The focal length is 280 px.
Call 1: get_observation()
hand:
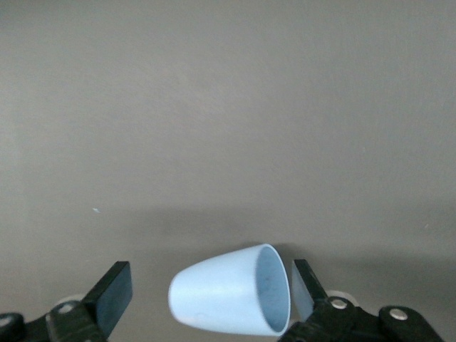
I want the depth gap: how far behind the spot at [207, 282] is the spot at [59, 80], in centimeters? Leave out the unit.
12.2
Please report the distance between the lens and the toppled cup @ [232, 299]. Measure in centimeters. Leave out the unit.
23.2
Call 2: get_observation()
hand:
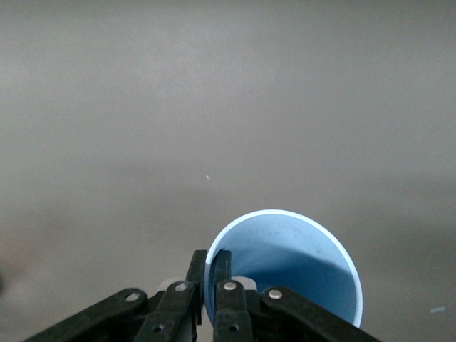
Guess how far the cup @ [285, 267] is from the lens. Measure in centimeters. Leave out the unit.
19.4
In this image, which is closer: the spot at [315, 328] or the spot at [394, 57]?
spot at [315, 328]
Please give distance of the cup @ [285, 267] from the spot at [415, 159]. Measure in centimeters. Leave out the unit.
29.2
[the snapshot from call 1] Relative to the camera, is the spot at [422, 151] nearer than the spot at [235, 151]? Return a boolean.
True
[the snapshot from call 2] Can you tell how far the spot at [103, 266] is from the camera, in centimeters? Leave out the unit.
59.8
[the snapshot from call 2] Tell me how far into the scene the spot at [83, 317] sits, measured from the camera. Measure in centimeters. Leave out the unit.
9.9
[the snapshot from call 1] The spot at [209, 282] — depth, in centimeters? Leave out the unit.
25.0
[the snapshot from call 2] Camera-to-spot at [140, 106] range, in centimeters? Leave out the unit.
48.4
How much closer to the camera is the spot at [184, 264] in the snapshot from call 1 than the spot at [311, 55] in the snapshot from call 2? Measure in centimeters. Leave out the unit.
5.1
